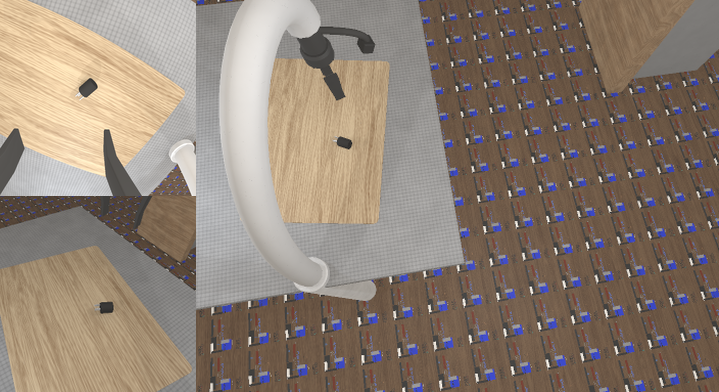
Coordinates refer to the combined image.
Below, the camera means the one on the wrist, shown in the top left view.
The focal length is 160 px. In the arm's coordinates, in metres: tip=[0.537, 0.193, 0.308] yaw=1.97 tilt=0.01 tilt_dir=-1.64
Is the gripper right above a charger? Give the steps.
Charger: pixel (87, 88)
Going straight down, the gripper lands at: (80, 65)
Offset right in the picture: about 0.015 m
Offset up in the picture: about -0.042 m
Picture right, in the arm's axes = (cos(yaw), sin(yaw)) = (cos(1.97), sin(1.97)) = (-0.389, 0.921)
Picture up, in the arm's axes = (-sin(yaw), cos(yaw)) = (-0.921, -0.389)
Move = offset right * picture right + offset up * picture up = 0.015 * (-0.389, 0.921) + (-0.042) * (-0.921, -0.389) = (0.033, 0.030) m
Goal = tip + move = (0.537, 0.193) + (0.033, 0.030) = (0.570, 0.223) m
Distance to move = sqrt(0.033^2 + 0.030^2) = 0.045 m
Lined up (within 0.02 m)? 0.045 >= 0.02, so no
